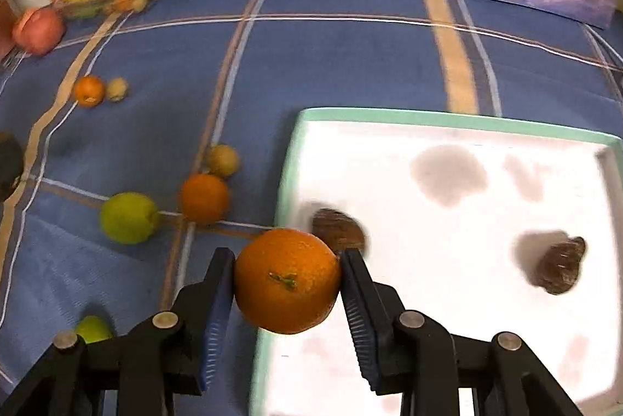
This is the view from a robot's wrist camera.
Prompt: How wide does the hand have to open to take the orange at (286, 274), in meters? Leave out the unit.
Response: 0.034

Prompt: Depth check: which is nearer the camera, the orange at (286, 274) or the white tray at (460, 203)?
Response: orange

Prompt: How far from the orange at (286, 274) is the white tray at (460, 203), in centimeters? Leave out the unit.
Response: 17.1

